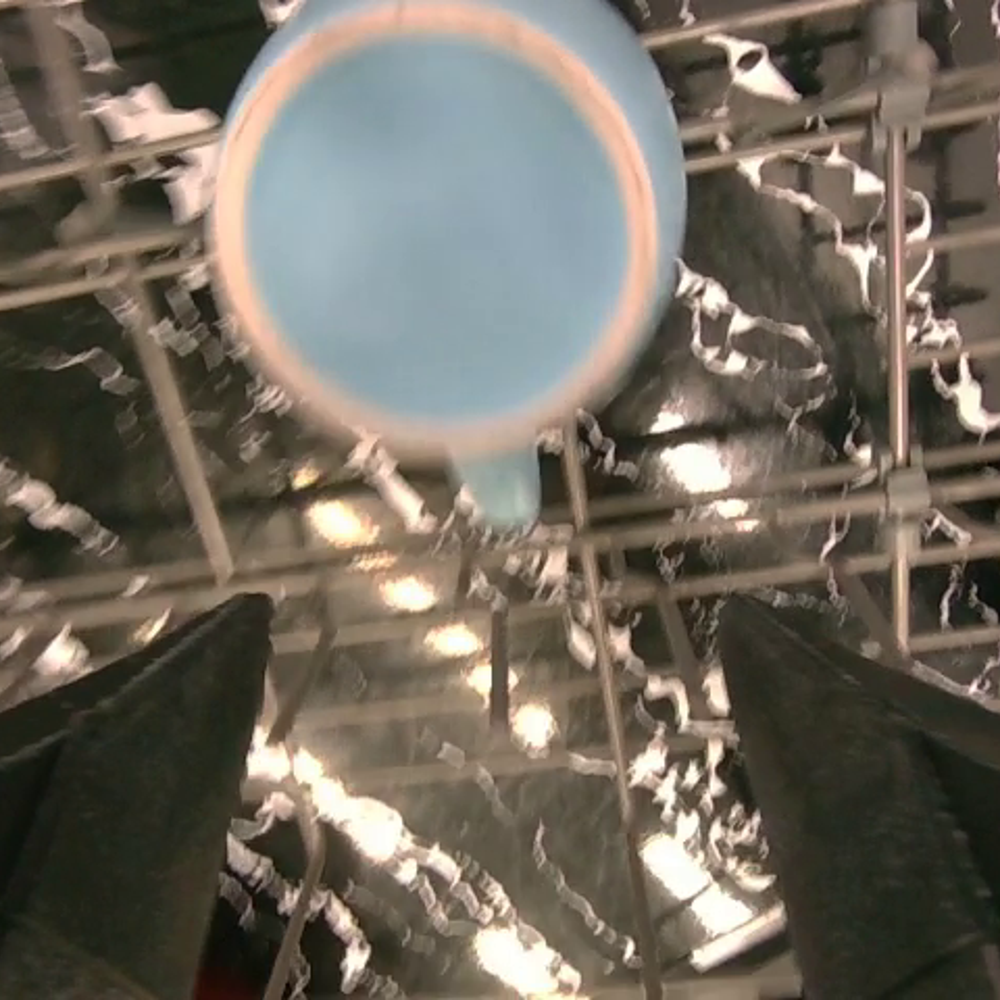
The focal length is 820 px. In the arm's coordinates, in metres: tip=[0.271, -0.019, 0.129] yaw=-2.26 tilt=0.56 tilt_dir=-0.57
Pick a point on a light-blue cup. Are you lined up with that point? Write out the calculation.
Light-blue cup: at (444, 217)
Spot straight below the gripper: (524, 452)
Error right in the picture ≈ -0.003 m
Error up in the picture ≈ 0.068 m
Picture right, in the arm's axes = (cos(yaw), sin(yaw)) = (cos(-2.26), sin(-2.26)) = (-0.636, -0.772)
Picture up, in the arm's axes = (-sin(yaw), cos(yaw)) = (0.772, -0.636)
Move = error right × picture right + error up × picture up = -0.003 × (-0.636, -0.772) + 0.068 × (0.772, -0.636) = (0.054, -0.041) m
Goal = tip + move = (0.271, -0.019) + (0.054, -0.041) = (0.325, -0.060) m
Distance to move = √(0.054² + (-0.041)²) = 0.068 m
Lined up (within 0.02 m)? 0.068 ≥ 0.02, so no
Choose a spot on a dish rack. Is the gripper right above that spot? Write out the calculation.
Dish rack: at (903, 98)
Spot straight below the gripper: (524, 452)
Error right in the picture ≈ 0.088 m
Error up in the picture ≈ 0.096 m
Picture right, in the arm's axes = (cos(yaw), sin(yaw)) = (cos(-2.26), sin(-2.26)) = (-0.636, -0.772)
Picture up, in the arm's axes = (-sin(yaw), cos(yaw)) = (0.772, -0.636)
Move = error right × picture right + error up × picture up = 0.088 × (-0.636, -0.772) + 0.096 × (0.772, -0.636) = (0.018, -0.129) m
Goal = tip + move = (0.271, -0.019) + (0.018, -0.129) = (0.289, -0.148) m
Distance to move = √(0.018² + (-0.129)²) = 0.130 m
Lined up (within 0.02 m)? 0.130 ≥ 0.02, so no
